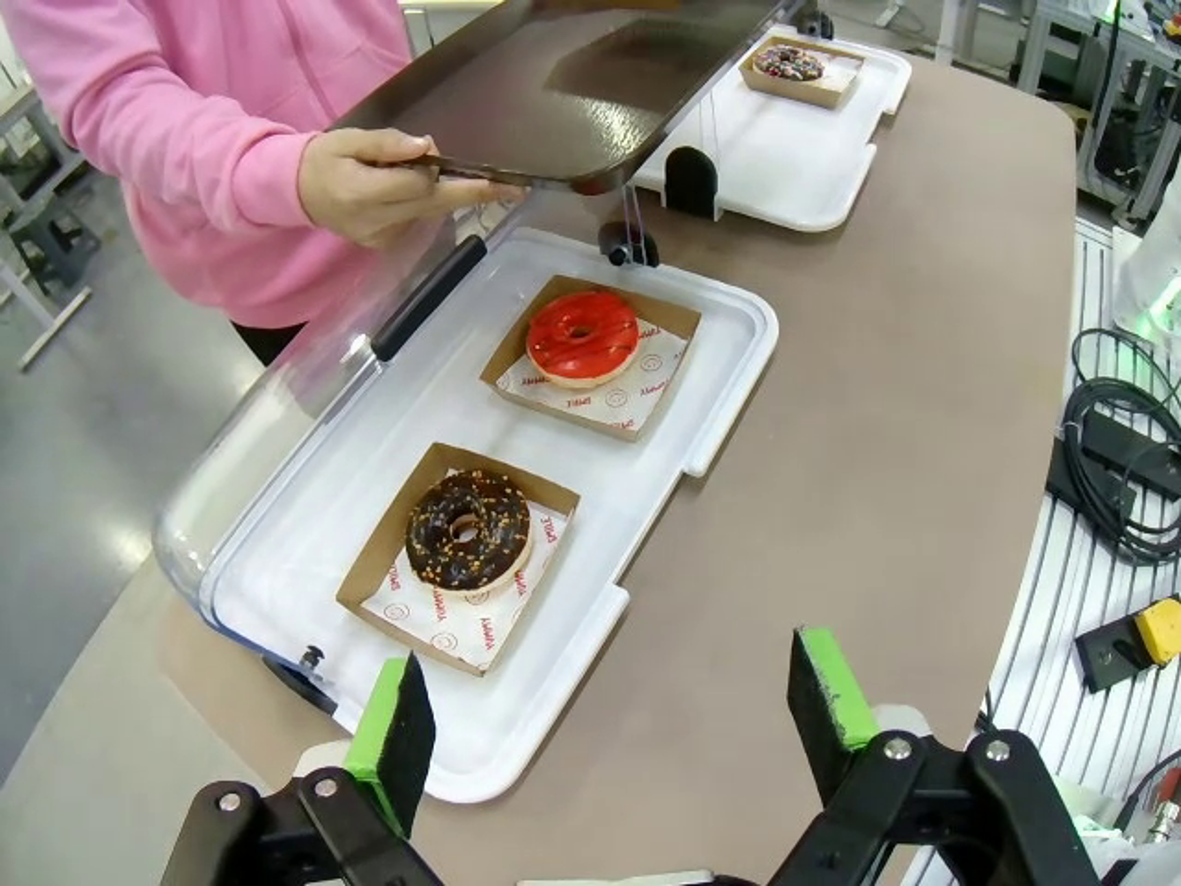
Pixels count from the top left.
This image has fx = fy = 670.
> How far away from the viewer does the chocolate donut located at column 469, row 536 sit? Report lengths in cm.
Approximately 45.8 cm.
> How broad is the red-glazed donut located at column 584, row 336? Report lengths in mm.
Approximately 93 mm.
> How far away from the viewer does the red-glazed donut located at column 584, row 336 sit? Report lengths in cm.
Approximately 54.1 cm.
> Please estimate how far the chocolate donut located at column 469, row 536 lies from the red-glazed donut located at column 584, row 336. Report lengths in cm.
Approximately 19.2 cm.
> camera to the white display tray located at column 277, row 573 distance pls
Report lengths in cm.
Approximately 49.6 cm.
